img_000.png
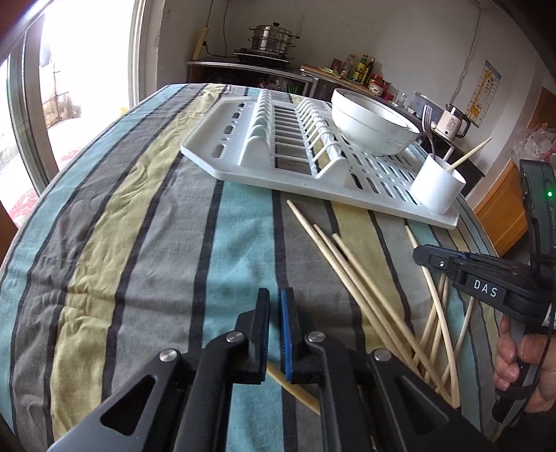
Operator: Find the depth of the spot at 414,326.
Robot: 13.4 centimeters.
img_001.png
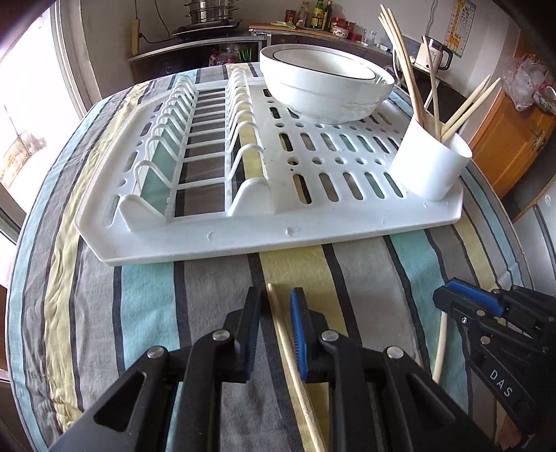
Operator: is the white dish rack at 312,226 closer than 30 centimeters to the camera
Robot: Yes.
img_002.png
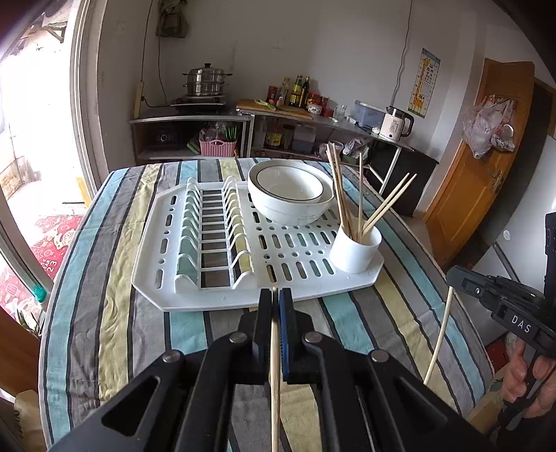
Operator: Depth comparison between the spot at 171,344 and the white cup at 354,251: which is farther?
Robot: The white cup at 354,251.
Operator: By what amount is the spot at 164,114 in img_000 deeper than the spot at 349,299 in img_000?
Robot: 14.2 centimeters.
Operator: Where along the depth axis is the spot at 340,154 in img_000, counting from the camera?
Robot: 20.7 centimeters.
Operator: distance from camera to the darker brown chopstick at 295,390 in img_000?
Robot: 9.2 centimeters.
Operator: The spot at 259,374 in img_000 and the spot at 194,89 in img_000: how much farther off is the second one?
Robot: 33.1 centimeters.
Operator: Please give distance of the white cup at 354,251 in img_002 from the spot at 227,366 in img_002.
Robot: 26.4 centimeters.
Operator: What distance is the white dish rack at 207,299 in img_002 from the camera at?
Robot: 24.4 centimeters.
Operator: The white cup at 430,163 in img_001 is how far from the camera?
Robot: 14.4 centimeters.
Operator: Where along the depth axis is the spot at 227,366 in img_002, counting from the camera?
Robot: 6.0 centimeters.
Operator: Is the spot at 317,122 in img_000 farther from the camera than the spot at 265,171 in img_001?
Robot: Yes.
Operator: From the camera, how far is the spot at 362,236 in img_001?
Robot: 14.4 centimeters.
